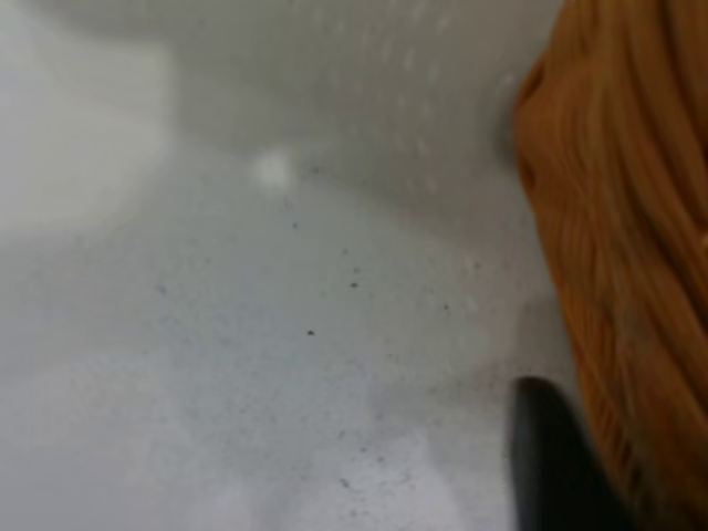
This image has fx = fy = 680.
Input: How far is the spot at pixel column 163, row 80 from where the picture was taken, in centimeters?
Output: approx. 14.5 centimetres
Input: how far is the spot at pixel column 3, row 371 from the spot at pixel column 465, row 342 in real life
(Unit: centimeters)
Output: approx. 11.2 centimetres
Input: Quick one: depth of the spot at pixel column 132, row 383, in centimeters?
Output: approx. 16.2 centimetres
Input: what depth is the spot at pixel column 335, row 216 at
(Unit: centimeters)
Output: approx. 16.3 centimetres
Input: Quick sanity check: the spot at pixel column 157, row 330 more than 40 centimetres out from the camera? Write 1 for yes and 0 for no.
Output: 0
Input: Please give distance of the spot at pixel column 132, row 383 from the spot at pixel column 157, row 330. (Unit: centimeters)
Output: approx. 1.5 centimetres
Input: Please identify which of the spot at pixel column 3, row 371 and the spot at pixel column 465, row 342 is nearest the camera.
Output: the spot at pixel column 3, row 371
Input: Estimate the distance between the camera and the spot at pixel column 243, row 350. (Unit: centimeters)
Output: approx. 16.7 centimetres
